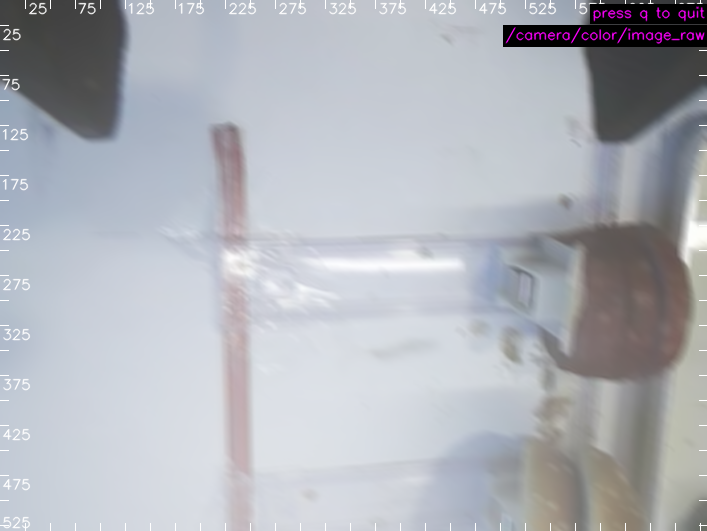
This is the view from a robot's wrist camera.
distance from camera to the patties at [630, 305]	28.8 cm.
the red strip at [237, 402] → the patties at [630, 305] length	17.0 cm.
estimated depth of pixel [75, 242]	30.1 cm.
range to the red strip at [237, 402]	32.8 cm.
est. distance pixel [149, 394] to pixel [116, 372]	1.7 cm.
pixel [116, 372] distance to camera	31.5 cm.
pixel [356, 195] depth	31.9 cm.
